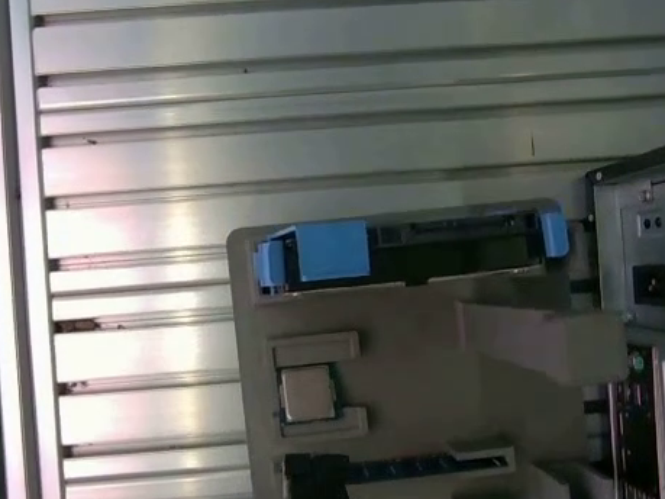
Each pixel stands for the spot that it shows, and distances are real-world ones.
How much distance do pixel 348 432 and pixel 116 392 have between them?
0.490 feet

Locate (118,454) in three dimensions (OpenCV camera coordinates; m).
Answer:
(-0.137, 0.132, 0.354)

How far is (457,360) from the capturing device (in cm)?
37.5

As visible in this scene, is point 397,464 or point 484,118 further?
point 484,118

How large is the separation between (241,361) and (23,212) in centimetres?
17.0

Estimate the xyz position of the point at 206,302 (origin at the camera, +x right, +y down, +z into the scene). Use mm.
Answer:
(-81, 34, 365)

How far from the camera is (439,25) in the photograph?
392 mm

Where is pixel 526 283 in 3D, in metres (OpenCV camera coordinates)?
(0.125, 0.022, 0.385)

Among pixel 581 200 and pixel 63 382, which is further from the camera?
pixel 581 200

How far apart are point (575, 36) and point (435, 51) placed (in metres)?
0.10

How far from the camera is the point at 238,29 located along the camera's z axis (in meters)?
0.38

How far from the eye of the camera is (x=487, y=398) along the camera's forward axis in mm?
377

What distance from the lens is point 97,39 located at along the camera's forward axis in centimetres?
36.5

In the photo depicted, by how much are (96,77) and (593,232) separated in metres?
0.34

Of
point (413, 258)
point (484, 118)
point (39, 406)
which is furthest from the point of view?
point (484, 118)

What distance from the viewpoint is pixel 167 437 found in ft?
1.18

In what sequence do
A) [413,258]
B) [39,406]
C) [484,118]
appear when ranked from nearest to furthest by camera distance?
[413,258] → [39,406] → [484,118]

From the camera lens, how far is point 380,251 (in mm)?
221

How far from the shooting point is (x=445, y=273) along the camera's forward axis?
22.5 cm

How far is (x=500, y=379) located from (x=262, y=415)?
0.15 m

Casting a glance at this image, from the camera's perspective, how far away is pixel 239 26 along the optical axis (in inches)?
14.81

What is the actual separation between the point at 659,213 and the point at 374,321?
17.7cm

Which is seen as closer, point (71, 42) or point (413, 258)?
point (413, 258)
